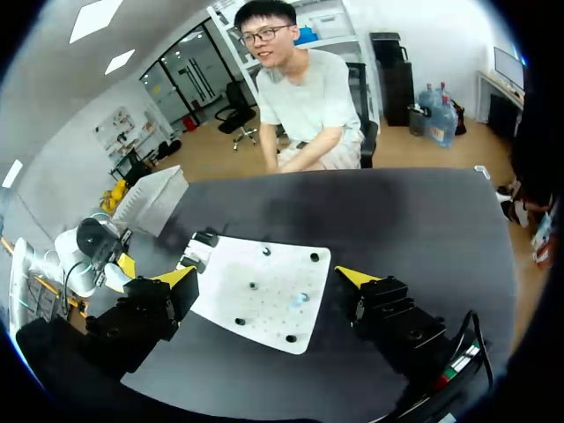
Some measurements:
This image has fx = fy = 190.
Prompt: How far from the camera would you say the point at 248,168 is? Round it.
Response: 2.0 m.

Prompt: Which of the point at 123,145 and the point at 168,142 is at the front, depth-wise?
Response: The point at 123,145.

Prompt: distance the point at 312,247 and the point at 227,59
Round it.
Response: 4.0 m.

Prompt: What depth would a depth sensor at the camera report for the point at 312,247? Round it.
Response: 0.3 m.

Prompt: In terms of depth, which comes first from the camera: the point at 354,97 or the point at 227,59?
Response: The point at 354,97.

